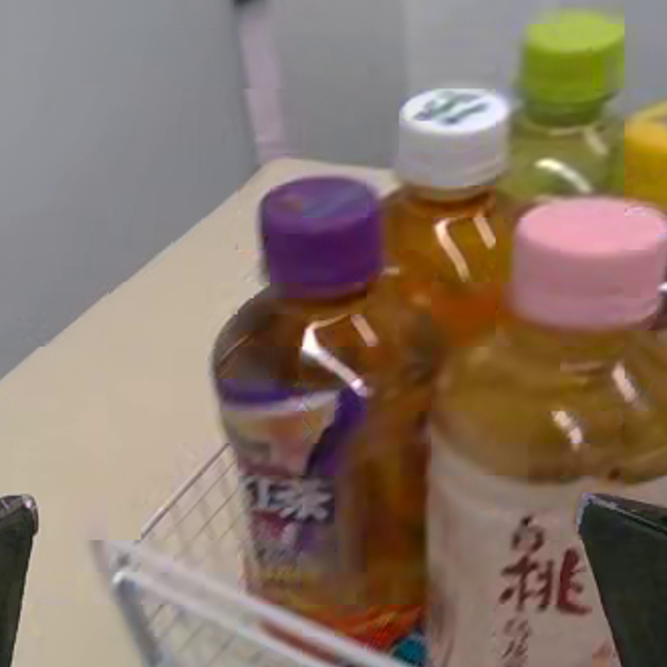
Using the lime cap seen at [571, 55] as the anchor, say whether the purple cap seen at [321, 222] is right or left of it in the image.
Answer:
Left.
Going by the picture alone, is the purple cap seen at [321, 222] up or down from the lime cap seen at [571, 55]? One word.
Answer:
Down.
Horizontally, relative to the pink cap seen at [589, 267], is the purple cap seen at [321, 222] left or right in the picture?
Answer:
Left.
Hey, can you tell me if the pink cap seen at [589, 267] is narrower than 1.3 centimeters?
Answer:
No.
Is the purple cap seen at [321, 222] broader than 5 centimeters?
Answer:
No.
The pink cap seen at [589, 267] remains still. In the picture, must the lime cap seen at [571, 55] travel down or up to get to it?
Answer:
Down.
